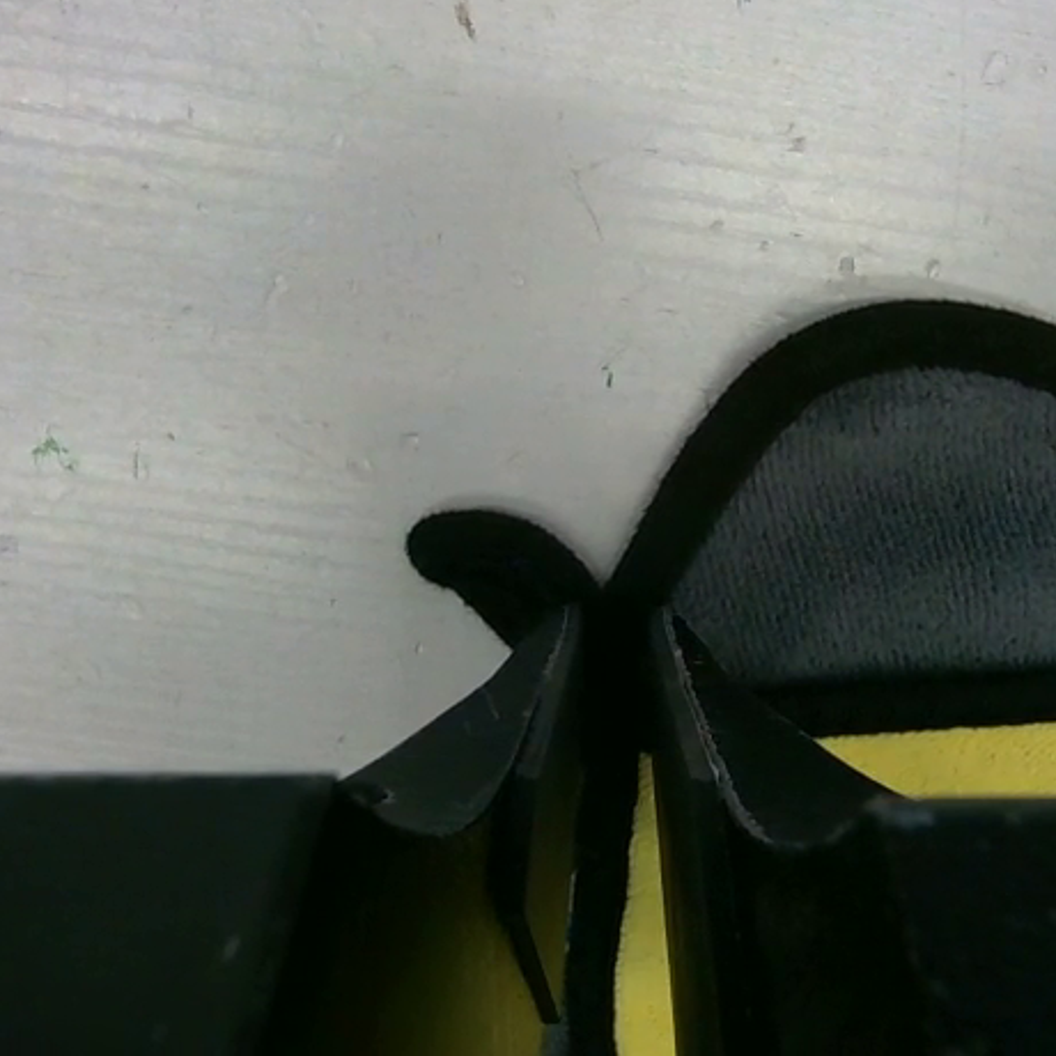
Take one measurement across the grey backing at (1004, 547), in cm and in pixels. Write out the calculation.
True size ≈ 5.0 cm
Edges: (999, 379), (1008, 666)
Apparent size = sqrt((1008 - 999)^2 + (666 - 379)^2) = 287 px
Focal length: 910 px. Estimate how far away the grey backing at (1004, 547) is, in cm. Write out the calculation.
Distance from the camera = focal length * true size / apparent size = 910 * 5.0 / 287 = 15.9 cm
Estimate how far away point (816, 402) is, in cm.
14.4
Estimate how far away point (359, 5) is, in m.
0.123
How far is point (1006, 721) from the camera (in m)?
0.158
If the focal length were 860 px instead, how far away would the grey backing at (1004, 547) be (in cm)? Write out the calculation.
Distance from the camera = focal length * true size / apparent size = 860 * 5.0 / 287 = 15.0 cm
